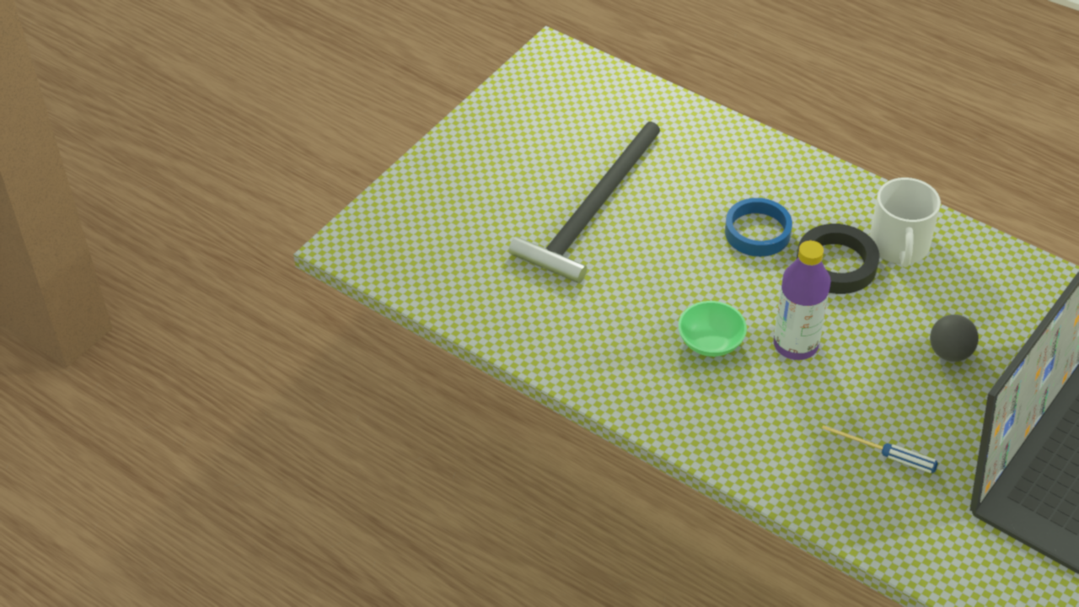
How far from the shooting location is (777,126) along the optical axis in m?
3.458

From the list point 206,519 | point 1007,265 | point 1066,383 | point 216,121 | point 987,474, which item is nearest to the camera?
point 987,474

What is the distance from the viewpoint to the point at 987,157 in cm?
339.2

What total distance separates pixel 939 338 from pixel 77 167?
1.902m

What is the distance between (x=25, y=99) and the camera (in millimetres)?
2653

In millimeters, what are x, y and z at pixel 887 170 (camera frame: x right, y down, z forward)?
(691, -264, 3369)

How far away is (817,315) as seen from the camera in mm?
2173

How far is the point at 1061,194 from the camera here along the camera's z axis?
3.321 m

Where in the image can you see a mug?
(904, 220)

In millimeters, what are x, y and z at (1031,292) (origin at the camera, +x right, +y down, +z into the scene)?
(670, -14, 2309)

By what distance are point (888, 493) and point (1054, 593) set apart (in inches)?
8.95

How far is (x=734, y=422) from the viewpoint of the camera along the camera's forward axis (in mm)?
2165

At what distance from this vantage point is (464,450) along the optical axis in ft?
9.576

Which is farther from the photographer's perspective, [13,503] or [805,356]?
[13,503]

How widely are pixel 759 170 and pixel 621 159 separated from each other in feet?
0.669

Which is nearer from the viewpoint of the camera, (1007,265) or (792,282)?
(792,282)

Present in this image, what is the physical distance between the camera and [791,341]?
2208 millimetres

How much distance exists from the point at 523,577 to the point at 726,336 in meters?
0.692
